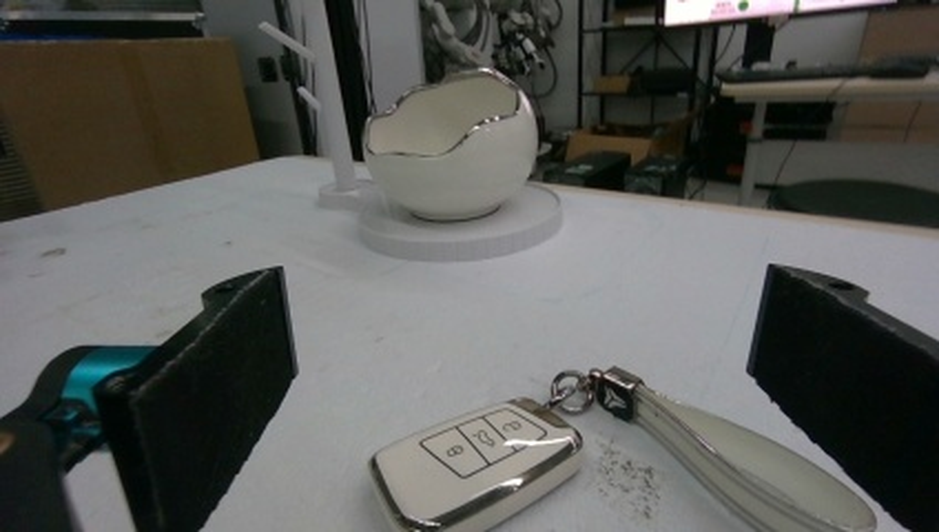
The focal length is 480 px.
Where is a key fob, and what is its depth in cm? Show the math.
Pixel: (475, 468)
Edge pixels: (383, 508), (576, 430)
Size in pixels = sqrt((576 - 383)**2 + (508 - 430)**2) = 208 px
True size ~ 6.7 cm
Distance = focal length * true size / size in pixels = 480 * 6.7 / 208 = 15.5 cm
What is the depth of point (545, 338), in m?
0.24
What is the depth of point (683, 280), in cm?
28.4
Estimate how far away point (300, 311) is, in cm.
28.4
